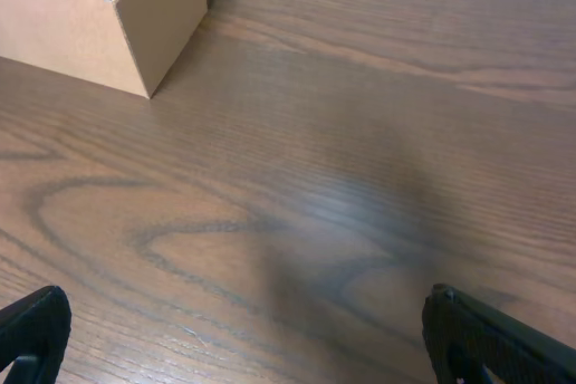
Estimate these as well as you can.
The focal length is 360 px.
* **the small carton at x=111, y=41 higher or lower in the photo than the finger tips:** Higher
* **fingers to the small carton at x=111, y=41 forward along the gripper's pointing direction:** 228 mm
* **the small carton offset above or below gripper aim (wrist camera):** Up 53 mm
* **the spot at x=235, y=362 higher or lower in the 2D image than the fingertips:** Lower
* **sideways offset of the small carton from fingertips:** Left 105 mm
